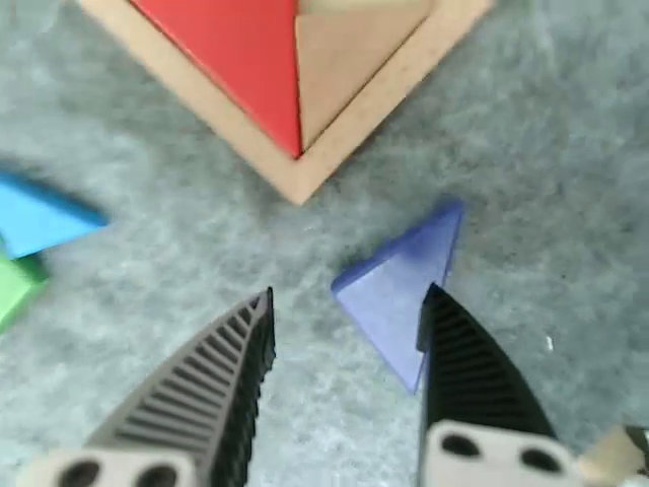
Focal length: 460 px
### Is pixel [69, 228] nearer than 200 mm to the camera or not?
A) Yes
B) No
A)

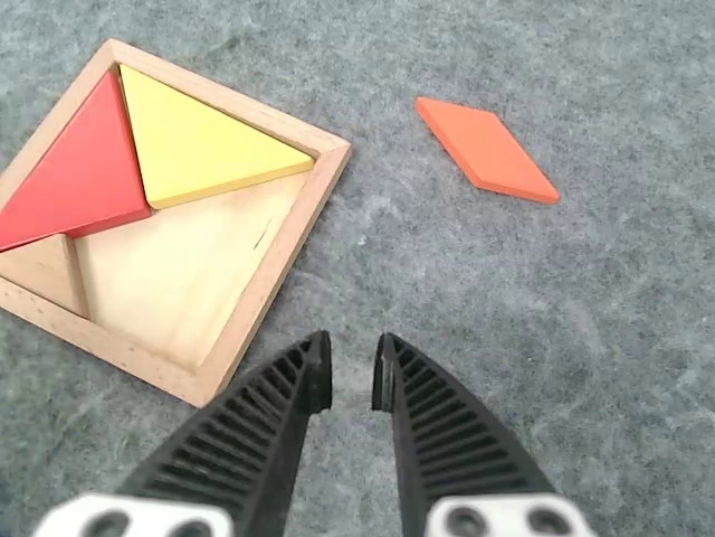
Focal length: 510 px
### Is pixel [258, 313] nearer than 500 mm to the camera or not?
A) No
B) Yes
B)

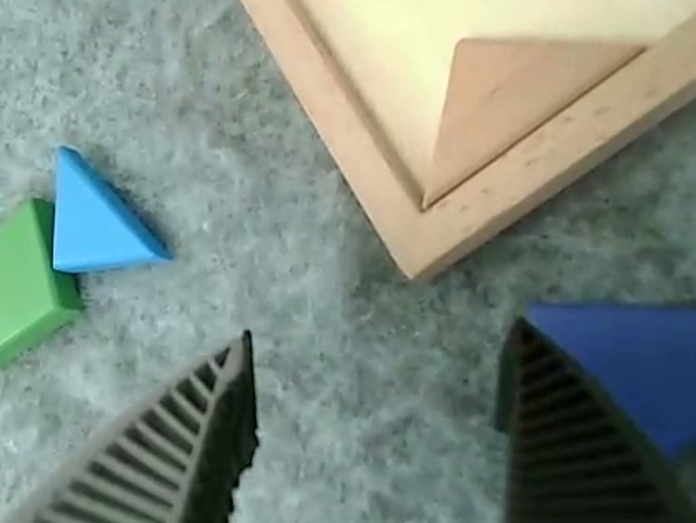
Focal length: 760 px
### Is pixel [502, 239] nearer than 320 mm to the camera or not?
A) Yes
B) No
A)

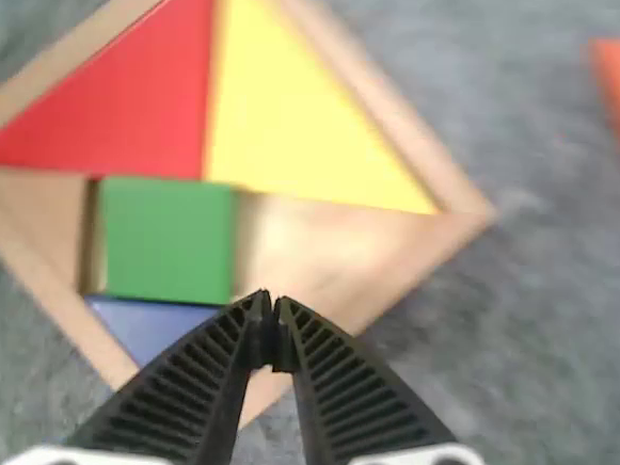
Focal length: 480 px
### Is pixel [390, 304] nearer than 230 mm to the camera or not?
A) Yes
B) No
A)

